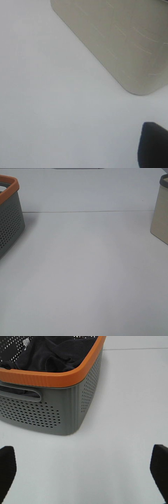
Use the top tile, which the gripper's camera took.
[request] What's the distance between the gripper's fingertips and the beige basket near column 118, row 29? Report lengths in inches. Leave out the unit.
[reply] 10.8
